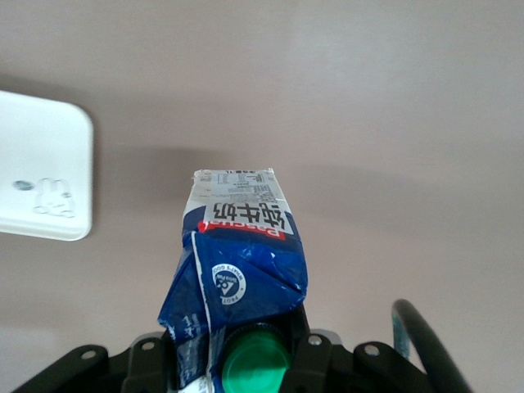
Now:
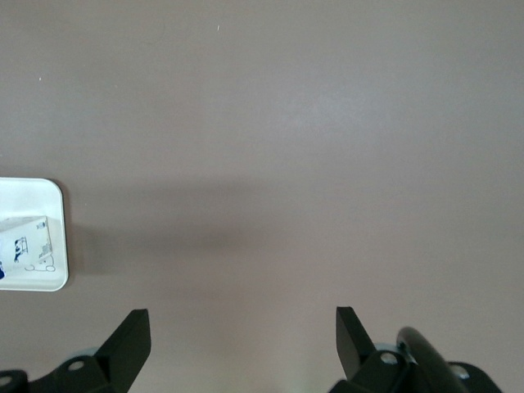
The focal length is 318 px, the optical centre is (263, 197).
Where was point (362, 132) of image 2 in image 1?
[466, 109]
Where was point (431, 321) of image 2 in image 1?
[468, 311]
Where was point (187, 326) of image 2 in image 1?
hidden
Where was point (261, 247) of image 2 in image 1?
[321, 221]
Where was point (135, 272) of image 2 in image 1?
[172, 230]
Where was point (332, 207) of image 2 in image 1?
[409, 188]
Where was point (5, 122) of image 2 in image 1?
[14, 13]
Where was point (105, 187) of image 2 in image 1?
[148, 125]
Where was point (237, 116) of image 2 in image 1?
[330, 64]
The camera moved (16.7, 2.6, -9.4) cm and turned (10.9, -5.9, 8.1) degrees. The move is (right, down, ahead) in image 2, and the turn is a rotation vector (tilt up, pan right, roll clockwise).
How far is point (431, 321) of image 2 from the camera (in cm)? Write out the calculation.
Same point in image 1: (468, 311)
Lens distortion: small
With the camera's turn undone = (468, 311) rotated by (-10.9, 5.9, -8.1) degrees = (561, 359)
Shift in x = 561 - 431 = 130 px
Pixels from centre = 561 - 263 = 298 px
Depth = (focal length * move right - pixels from centre * move ahead) / shift = (318 * 16.7 - 298 * (-9.4)) / 130 = (5310.6 - (-2801.2)) / 130 = 8111.8 / 130 = 62.4 cm
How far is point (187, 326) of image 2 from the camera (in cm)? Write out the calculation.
Same point in image 1: hidden, so can't triangulate
Depth ≈ 62.8 cm
